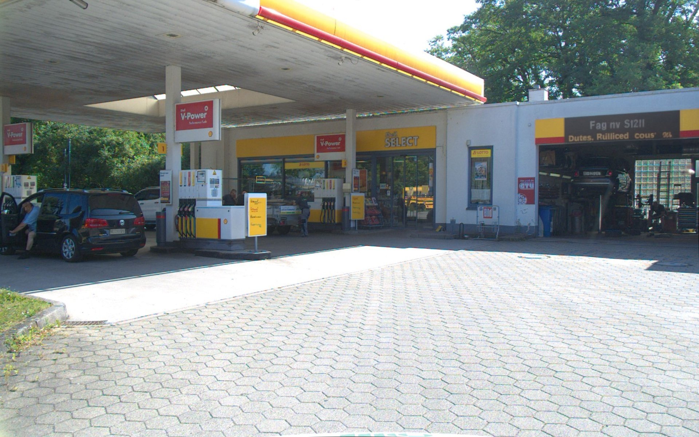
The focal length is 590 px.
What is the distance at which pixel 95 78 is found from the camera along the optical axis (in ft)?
57.3

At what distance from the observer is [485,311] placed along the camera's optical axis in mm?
7987

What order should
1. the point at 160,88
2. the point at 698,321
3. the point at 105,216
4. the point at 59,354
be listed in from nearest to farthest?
the point at 59,354 < the point at 698,321 < the point at 105,216 < the point at 160,88

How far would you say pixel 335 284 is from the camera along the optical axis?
10.4m

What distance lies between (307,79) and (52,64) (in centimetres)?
691

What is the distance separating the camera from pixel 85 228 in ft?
43.1

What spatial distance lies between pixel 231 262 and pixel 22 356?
7603mm

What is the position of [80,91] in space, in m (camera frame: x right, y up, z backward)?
(-9.12, 3.90, -19.54)

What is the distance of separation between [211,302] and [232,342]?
8.35 feet

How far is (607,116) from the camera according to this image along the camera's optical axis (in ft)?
62.6

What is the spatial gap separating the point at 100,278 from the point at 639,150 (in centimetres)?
2327

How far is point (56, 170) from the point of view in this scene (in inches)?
1398

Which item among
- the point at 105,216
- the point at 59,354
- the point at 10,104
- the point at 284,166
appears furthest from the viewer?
the point at 284,166

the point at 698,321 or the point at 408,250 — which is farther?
the point at 408,250

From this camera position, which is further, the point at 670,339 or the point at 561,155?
the point at 561,155

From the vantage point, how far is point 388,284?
10280 mm

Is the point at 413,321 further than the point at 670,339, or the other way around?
the point at 413,321

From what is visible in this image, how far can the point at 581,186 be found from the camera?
2204 centimetres

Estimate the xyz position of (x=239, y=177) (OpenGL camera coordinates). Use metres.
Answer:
(-5.57, 1.71, -28.25)

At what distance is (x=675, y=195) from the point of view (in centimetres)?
2578

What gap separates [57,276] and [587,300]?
957cm

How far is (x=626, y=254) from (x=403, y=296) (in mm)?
8237

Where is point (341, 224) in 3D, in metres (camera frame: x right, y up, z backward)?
(-0.54, -0.37, -23.36)
